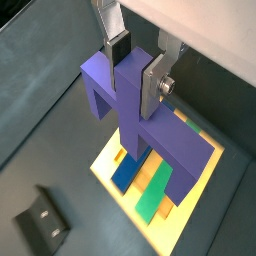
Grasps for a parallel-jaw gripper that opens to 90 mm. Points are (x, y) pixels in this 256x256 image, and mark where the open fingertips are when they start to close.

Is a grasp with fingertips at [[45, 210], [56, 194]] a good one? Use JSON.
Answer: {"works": true}

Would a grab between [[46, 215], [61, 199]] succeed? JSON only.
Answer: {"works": true}

